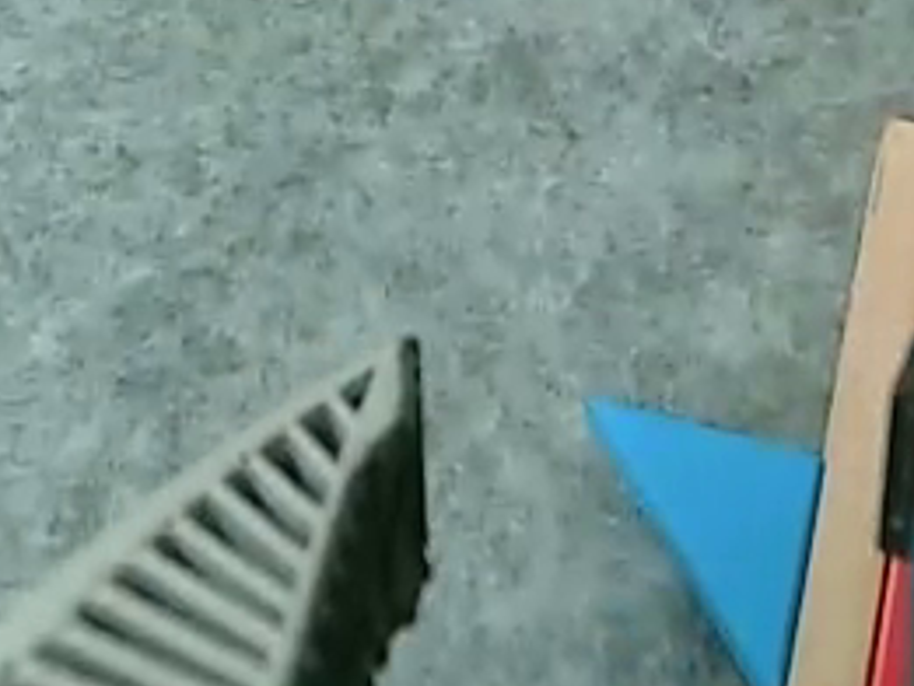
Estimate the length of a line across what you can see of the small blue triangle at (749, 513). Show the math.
True span ≈ 2.3 cm
Opposite edges: (678, 557), (818, 472)
Span in pixels = sqrt((818 - 678)^2 + (557 - 472)^2) = 164 px
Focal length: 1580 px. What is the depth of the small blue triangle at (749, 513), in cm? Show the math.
Depth = focal length * true span / span in pixels = 1580 * 2.3 / 164 = 22.2 cm
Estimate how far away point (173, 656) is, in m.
0.094
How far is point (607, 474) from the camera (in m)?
0.225
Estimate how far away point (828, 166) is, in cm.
25.2
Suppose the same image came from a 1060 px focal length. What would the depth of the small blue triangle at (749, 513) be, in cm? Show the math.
Depth = focal length * true span / span in pixels = 1060 * 2.3 / 164 = 14.9 cm
